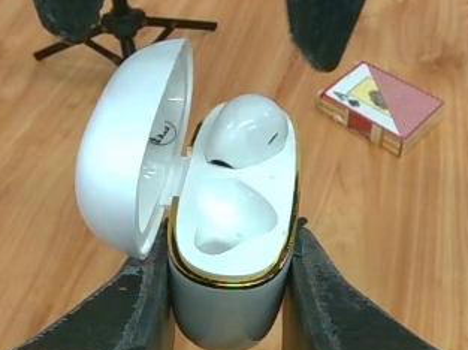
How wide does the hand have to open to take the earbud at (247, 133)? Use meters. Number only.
0.016

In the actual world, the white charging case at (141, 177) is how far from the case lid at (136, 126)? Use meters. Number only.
0.009

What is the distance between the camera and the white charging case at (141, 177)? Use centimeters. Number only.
10.6

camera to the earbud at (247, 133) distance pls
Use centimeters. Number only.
12.9

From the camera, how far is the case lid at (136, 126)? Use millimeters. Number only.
108

